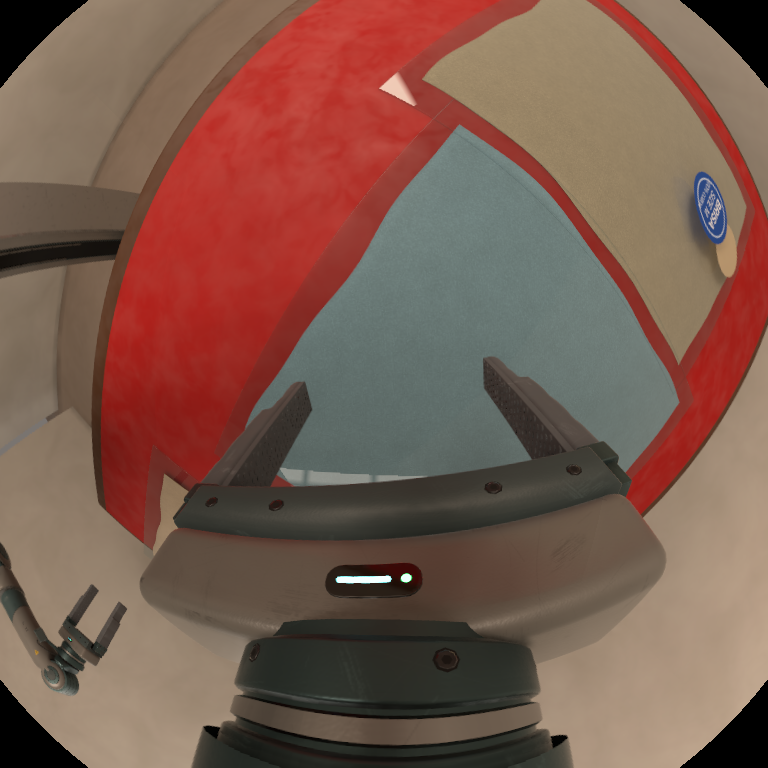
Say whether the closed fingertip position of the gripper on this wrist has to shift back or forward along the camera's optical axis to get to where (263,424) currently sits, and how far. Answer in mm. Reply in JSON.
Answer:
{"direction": "back", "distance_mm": 61}

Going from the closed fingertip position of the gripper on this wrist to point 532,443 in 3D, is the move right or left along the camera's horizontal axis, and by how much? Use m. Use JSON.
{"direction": "right", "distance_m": 0.061}

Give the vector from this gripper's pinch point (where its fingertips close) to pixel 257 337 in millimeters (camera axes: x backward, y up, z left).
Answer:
(-97, 53, 150)

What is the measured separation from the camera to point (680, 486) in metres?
0.615

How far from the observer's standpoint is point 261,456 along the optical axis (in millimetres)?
132

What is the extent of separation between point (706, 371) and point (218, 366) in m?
0.770

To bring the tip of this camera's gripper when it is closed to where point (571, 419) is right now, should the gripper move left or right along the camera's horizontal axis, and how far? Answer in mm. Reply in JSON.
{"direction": "right", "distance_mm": 72}

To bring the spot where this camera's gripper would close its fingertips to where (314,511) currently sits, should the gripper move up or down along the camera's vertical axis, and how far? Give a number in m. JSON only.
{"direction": "down", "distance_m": 0.033}

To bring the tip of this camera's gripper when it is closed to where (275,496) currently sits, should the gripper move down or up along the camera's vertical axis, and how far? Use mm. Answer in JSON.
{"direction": "down", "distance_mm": 32}

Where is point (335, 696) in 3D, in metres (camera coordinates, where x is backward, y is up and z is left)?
(-0.022, -0.040, 0.006)

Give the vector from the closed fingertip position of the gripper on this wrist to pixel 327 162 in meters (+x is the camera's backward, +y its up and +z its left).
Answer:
(-0.026, 0.226, 0.065)

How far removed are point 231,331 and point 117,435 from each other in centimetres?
36.8

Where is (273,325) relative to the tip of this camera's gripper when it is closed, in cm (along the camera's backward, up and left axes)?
(-9.2, 6.4, 12.9)

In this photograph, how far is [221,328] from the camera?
30.3 centimetres

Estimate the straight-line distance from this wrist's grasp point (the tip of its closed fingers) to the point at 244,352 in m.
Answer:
0.203

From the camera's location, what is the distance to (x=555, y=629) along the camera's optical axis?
33 mm

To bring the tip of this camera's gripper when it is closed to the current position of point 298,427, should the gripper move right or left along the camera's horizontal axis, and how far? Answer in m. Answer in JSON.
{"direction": "left", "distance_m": 0.064}

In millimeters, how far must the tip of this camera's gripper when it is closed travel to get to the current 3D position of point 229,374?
229

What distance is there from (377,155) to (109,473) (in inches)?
30.39

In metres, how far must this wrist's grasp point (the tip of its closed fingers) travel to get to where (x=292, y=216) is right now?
0.206
